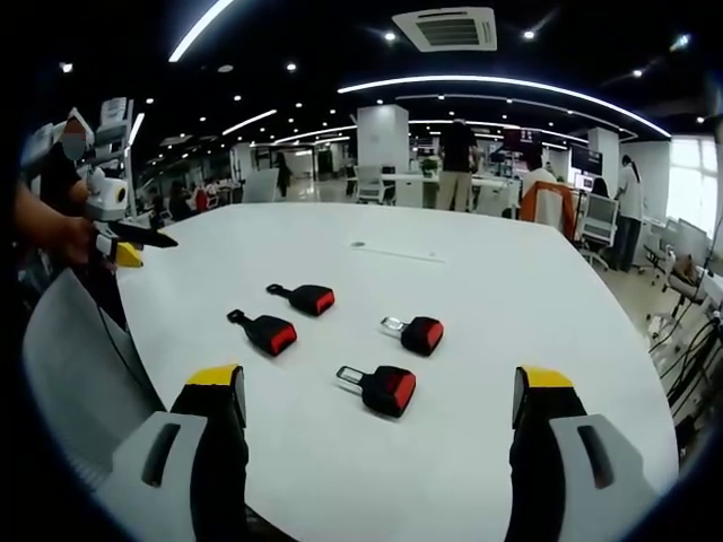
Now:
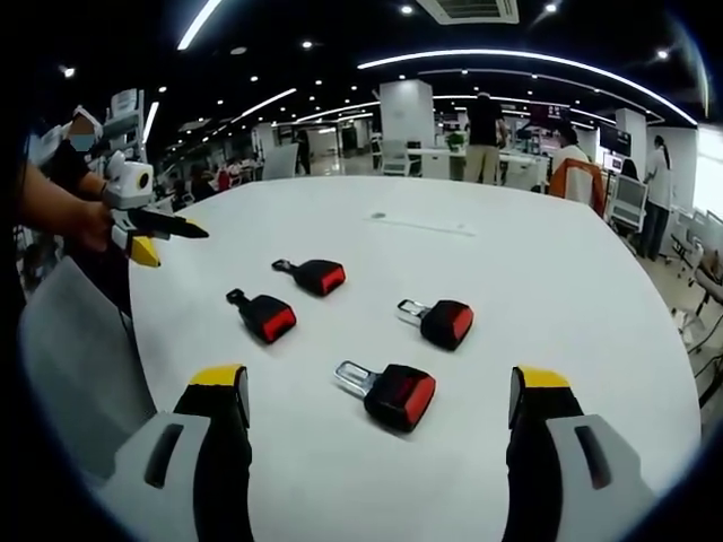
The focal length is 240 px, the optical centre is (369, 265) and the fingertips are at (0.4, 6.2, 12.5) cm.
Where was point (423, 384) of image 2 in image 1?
[406, 379]
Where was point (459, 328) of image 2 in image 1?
[432, 338]
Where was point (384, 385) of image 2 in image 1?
[376, 382]
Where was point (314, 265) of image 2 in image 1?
[307, 290]
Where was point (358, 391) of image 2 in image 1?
[356, 388]
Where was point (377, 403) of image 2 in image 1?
[372, 394]
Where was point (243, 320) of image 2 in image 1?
[248, 336]
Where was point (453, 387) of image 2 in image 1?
[430, 383]
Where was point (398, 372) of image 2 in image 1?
[386, 370]
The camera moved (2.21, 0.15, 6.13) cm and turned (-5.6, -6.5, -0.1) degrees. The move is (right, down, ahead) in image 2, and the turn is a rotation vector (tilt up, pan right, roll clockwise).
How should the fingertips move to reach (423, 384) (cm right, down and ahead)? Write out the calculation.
Match in image 1: (406, 379)
Lens distortion: noticeable, but triangulation still works here
Without the rotation = (406, 379) rotated by (5.6, 6.5, 0.1) degrees = (432, 354)
Shift in y = 354 - 384 = -30 px
Pixels from centre = 354 - 265 = 89 px
Depth = (focal length * move down - pixels from centre * move ahead) / shift = (240 * 0.15 - 89 * 6.13) / (-30) = (36 - 545.57) / (-30) = -509.57 / (-30) = 17.0 cm
Right of the camera ≈ 4.2 cm
Down from the camera ≈ 9.4 cm
Offset = (right, down, depth) - fingertips = (4.2, 9.4, 17.0) - (0.4, 6.2, 12.5) = (3.8, 3.2, 4.5) cm
If I closed now, would that point be between the fingertips? no
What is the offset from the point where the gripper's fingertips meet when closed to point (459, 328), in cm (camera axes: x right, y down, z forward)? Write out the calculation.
Match in image 1: (432, 338)
Lens distortion: too large to triangulate
Depth ≈ 22.7 cm
Right of the camera ≈ 9.2 cm
Down from the camera ≈ 6.4 cm
Offset = (right, down, depth) - fingertips = (9.2, 6.4, 22.7) - (0.4, 6.2, 12.5) = (8.8, 0.2, 10.2) cm
If I closed now, would that point be between the fingertips? no
